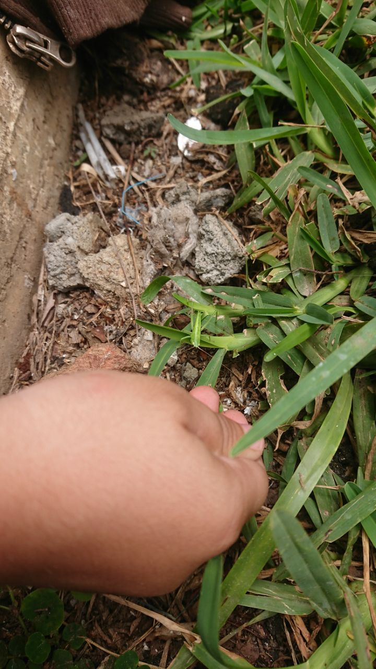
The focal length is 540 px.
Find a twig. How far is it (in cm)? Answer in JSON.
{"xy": [116, 251], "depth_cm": 26.3}
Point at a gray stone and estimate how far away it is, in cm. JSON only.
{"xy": [70, 248], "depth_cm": 26.1}
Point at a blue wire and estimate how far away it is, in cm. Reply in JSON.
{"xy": [129, 188], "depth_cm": 28.2}
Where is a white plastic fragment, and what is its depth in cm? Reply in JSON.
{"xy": [94, 147], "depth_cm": 29.2}
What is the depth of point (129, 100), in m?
0.295
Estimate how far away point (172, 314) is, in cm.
25.0
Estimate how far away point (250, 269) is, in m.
0.251
